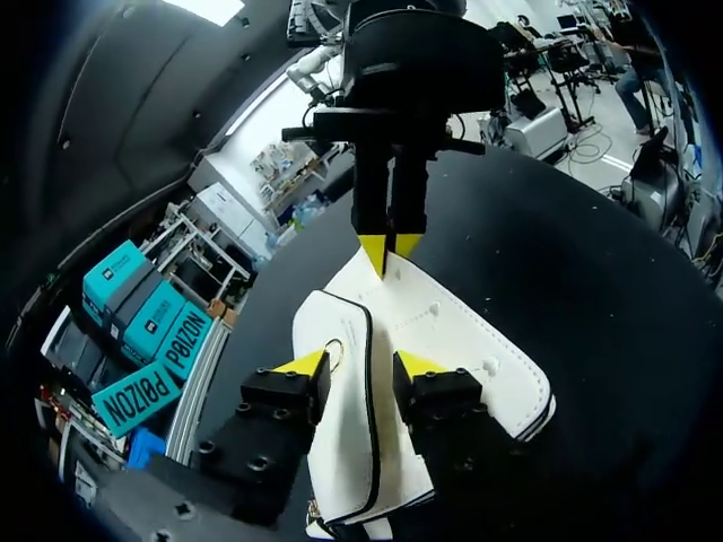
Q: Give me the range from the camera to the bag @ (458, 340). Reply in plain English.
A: From where the picture was taken, the bag @ (458, 340) is about 109 millimetres away.
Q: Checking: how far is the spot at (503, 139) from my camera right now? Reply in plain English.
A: The depth at the spot at (503, 139) is 1499 millimetres.
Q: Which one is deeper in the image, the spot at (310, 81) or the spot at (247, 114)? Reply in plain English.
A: Of the spot at (247, 114) and the spot at (310, 81), the one farther from the camera is the spot at (247, 114).
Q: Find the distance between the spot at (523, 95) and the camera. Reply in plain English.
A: Along the camera's viewing axis, the spot at (523, 95) is 1081 millimetres out.
